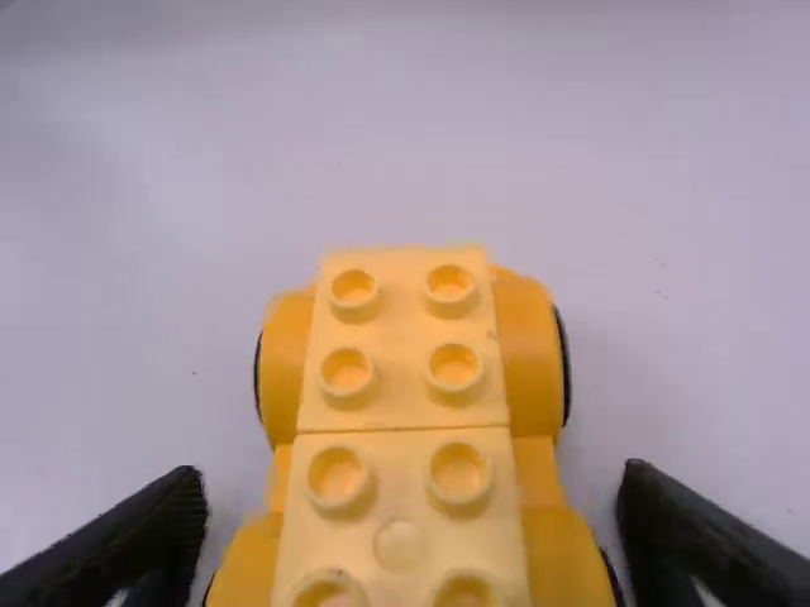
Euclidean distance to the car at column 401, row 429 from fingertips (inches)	1
